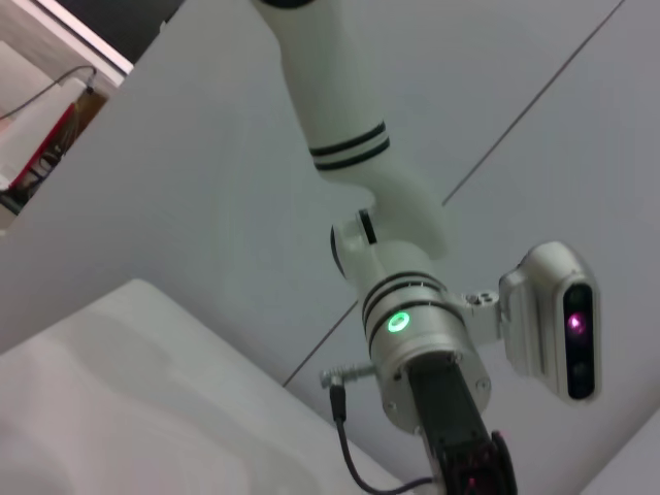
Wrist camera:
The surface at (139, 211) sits 29.9 inches from the camera.
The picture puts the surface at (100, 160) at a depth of 29.5 inches.
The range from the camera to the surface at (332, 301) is 30.6 inches.
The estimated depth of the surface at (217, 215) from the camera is 29.8 inches.
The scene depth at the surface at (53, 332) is 20.0 inches.
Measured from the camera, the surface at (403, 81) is 28.4 inches away.
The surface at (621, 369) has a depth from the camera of 31.2 inches.
